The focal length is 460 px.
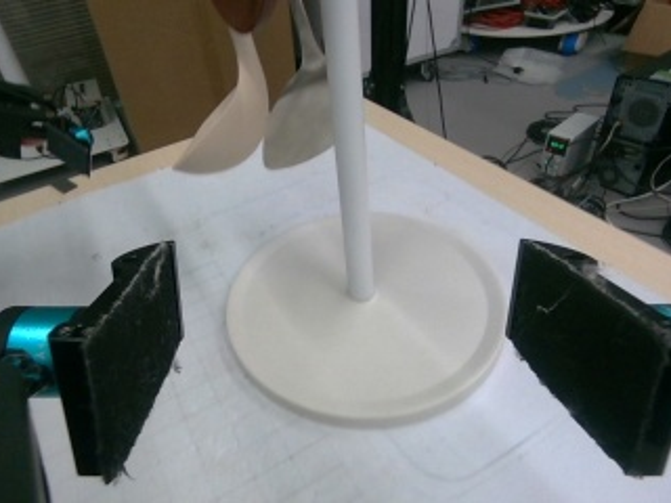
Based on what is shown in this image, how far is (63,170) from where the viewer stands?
185.0 cm

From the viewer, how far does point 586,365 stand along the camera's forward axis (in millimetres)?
82

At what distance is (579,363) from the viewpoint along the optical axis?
0.084 meters

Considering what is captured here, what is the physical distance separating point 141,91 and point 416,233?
5.459ft

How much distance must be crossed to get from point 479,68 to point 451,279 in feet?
8.080

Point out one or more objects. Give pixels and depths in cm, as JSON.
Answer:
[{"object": "greyer bowl", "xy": [298, 116], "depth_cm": 30.1}, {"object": "pale spoon", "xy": [227, 126], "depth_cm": 24.7}, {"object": "pole", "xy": [347, 147], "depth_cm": 27.0}]

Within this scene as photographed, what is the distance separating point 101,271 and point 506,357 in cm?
34.7

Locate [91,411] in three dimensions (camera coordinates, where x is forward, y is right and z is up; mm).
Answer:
(62, -35, -23)

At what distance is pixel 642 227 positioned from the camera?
1.436m

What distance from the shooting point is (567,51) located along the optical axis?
8.386 feet

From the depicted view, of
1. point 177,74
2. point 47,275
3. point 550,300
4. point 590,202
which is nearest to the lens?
point 550,300

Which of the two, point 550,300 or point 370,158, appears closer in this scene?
point 550,300

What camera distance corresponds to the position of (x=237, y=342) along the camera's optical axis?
1.055 feet

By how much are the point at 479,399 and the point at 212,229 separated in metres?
0.285

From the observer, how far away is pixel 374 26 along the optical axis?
1392 millimetres

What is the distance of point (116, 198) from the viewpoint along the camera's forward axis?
505 mm

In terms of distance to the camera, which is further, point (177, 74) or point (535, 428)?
point (177, 74)

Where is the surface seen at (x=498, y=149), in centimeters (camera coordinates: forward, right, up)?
(184.6, 63.3, 40.0)
